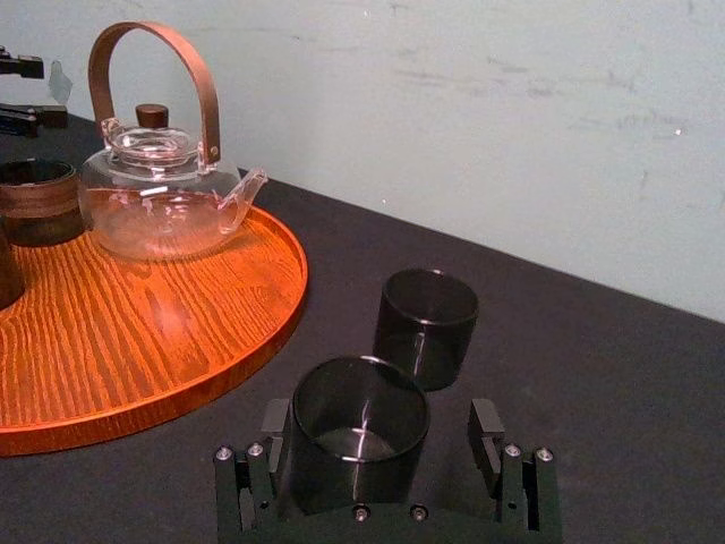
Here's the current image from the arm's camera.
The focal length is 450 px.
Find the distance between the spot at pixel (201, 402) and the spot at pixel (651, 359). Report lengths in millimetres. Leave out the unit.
342
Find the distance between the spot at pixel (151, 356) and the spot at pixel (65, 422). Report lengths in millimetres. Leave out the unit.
73
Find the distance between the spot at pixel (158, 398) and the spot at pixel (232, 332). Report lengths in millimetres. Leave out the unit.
86
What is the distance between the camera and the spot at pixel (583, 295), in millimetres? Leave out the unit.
431
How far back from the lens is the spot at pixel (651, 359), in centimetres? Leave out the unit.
35.6
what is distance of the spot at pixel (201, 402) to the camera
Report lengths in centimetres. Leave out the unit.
26.8
